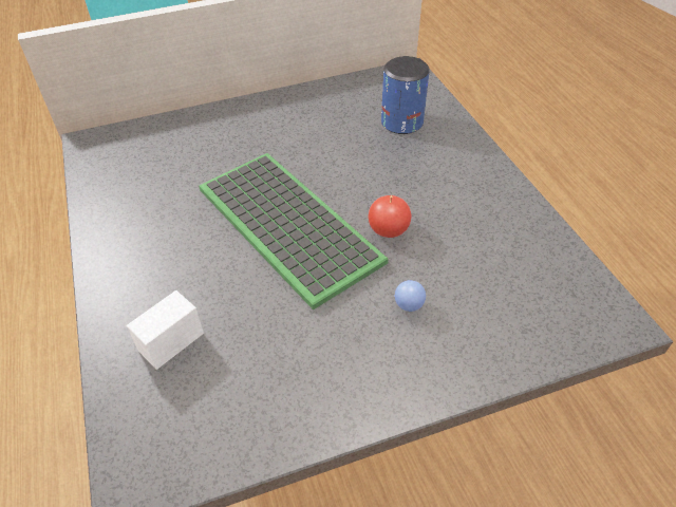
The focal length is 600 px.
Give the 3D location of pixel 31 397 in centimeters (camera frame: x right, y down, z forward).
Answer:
(-80.5, 37.8, 154.8)

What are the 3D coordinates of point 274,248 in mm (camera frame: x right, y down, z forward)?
(-90, -7, 837)

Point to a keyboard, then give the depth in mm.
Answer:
(293, 229), 862 mm

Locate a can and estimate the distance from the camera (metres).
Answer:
(405, 94), 0.976 metres

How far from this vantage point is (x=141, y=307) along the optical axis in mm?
790

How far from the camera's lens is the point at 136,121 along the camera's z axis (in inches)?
42.27

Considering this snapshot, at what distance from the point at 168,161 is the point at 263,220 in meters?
0.238

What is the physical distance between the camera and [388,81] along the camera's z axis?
0.977m

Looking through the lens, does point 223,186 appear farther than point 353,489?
No

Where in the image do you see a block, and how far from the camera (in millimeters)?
(166, 329), 700 millimeters

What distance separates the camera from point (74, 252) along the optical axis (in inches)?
33.78

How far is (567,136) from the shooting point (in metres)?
2.271

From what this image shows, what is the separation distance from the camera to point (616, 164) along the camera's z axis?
2.161 meters

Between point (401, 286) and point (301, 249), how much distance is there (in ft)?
0.517

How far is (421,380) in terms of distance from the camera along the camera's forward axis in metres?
0.715

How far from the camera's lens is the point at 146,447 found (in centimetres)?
66.0

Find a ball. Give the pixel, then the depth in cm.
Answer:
(410, 296), 75.6 cm

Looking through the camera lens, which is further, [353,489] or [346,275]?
[353,489]

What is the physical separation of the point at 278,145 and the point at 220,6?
0.262m

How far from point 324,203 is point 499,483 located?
2.864ft

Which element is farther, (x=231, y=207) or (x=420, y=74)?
(x=420, y=74)
